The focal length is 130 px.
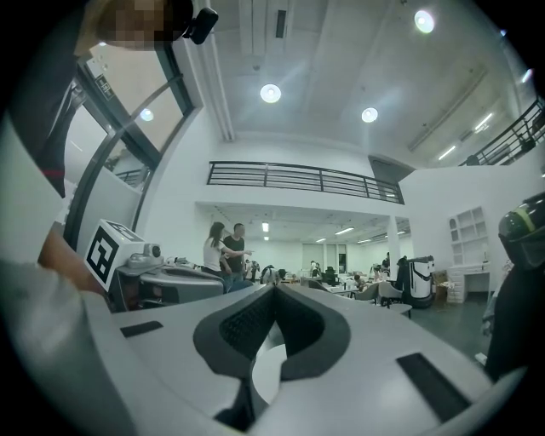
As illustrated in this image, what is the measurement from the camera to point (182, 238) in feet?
9.23

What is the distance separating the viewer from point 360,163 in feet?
14.57

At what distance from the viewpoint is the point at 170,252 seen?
7.826 feet

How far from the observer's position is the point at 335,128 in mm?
4382

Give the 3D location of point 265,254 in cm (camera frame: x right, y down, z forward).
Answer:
(-50.7, 210.7, 720.9)

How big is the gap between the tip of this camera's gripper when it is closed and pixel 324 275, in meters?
7.43

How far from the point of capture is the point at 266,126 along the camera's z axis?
4.36 m

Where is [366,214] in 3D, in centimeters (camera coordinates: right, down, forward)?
(283.5, -10.7, 344.0)

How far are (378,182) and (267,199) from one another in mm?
4412

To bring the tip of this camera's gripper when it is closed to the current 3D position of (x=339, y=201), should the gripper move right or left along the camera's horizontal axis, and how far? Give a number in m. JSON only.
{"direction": "right", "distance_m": 1.876}

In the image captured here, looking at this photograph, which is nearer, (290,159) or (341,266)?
(290,159)

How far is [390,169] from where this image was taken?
570.3 cm

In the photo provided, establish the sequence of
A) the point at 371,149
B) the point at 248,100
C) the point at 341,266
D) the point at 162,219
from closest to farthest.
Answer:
the point at 162,219, the point at 248,100, the point at 371,149, the point at 341,266

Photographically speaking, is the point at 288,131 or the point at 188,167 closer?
the point at 188,167

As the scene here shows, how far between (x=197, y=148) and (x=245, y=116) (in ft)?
7.46

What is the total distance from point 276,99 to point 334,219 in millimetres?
4592

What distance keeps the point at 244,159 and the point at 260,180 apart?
3.830 ft

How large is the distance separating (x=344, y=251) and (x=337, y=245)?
636 millimetres

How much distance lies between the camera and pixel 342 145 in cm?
443.8

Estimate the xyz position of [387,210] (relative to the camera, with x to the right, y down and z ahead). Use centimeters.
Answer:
(374.7, -22.9, 344.8)

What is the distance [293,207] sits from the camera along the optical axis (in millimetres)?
3340

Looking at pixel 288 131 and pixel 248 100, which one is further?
pixel 288 131

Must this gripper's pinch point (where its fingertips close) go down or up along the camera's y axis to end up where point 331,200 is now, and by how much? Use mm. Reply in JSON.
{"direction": "up", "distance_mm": 536}

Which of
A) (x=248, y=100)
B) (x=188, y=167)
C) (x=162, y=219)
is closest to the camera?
(x=162, y=219)

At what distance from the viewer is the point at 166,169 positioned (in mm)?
2134

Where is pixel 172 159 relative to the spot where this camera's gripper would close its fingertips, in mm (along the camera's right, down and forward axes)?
(-2236, -1335, 2149)

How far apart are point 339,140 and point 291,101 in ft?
7.67
